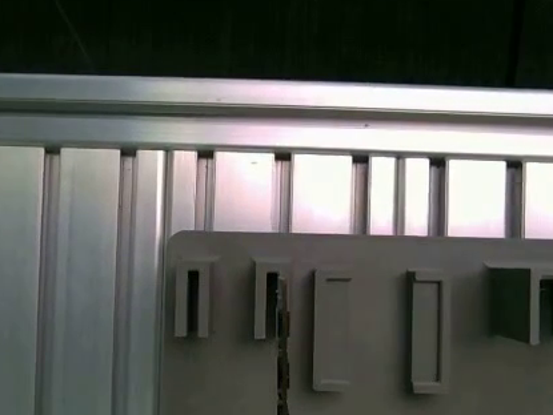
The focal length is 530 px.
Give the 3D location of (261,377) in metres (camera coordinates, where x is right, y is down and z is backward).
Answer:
(-0.007, 0.084, -0.255)

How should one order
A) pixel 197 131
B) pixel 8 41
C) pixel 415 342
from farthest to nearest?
pixel 8 41
pixel 197 131
pixel 415 342

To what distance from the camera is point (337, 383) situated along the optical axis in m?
0.246

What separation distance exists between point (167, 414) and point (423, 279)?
14.1 cm

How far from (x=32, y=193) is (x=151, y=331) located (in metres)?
0.093

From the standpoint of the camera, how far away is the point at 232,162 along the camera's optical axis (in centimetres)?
27.2

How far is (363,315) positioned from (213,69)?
91.9 centimetres

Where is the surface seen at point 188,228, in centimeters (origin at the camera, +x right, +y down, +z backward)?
(-4.5, 1.1, -26.6)

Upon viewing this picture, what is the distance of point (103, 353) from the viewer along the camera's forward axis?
0.844 ft

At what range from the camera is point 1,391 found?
0.253 meters

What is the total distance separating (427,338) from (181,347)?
0.392 feet

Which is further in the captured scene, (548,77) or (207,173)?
(548,77)

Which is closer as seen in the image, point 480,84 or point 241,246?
point 241,246

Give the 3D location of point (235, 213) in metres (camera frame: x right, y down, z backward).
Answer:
(-0.021, 0.003, -0.269)

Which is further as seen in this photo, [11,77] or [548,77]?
[548,77]

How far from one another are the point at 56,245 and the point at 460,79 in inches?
40.65

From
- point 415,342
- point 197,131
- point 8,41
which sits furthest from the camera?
point 8,41

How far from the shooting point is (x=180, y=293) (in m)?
0.238

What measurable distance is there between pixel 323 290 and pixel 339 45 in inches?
37.39

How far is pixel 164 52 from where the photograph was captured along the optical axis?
109.7 centimetres

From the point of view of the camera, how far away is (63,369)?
0.255 m

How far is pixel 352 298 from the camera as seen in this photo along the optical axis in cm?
26.0

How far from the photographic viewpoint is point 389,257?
0.864 ft
